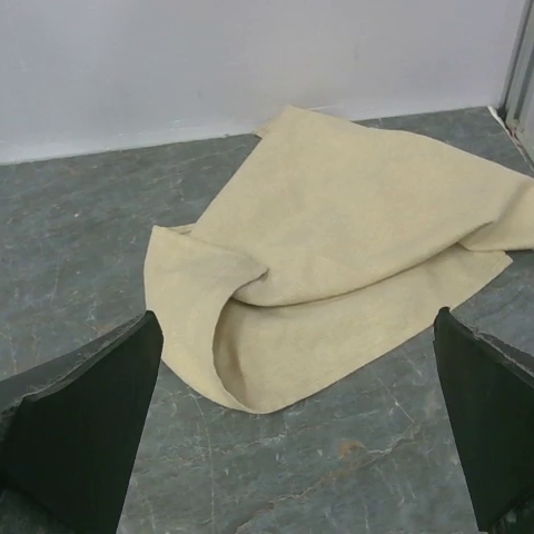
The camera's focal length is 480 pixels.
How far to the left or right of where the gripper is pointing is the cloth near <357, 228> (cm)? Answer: right by 6.0 cm
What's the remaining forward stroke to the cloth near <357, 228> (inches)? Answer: 10.5 in
